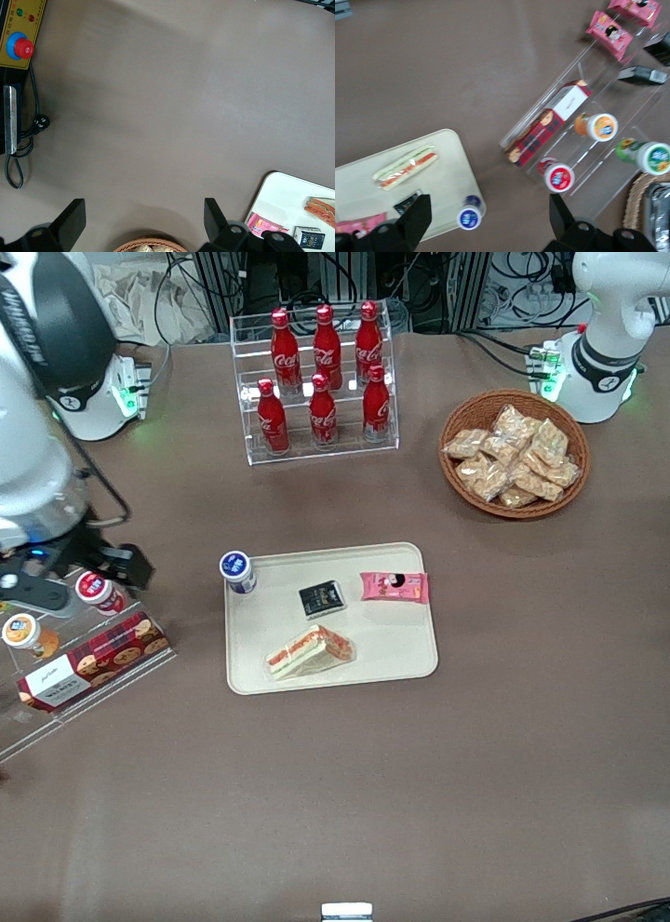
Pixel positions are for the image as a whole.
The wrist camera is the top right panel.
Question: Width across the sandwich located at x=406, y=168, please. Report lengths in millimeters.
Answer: 48 millimetres or so.

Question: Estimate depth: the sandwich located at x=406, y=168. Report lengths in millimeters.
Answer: Looks like 477 millimetres.

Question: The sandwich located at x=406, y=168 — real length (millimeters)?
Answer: About 145 millimetres.

